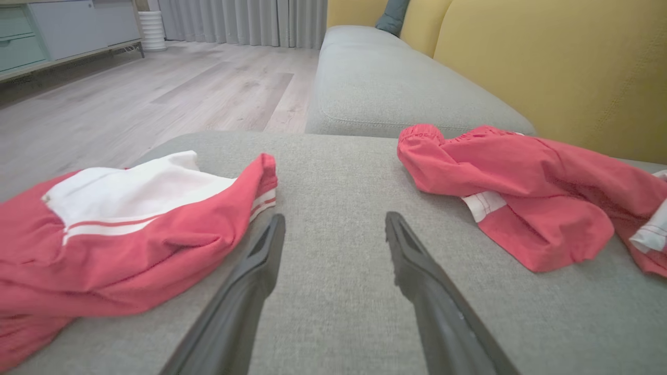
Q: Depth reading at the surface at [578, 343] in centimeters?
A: 15.6 cm.
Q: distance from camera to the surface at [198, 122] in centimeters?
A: Around 127.9 cm.
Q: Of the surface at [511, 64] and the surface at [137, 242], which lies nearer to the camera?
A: Looks like the surface at [137, 242].
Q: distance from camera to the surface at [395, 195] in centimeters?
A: Its depth is about 26.4 cm.
